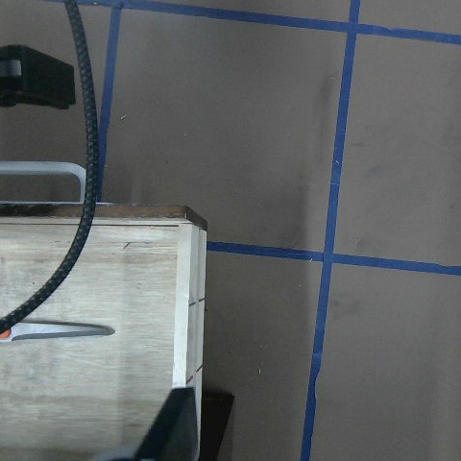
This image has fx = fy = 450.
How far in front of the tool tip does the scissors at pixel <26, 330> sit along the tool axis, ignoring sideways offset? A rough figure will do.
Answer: 18 cm.
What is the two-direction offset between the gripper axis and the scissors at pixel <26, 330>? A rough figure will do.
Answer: 22 cm left; 4 cm down.
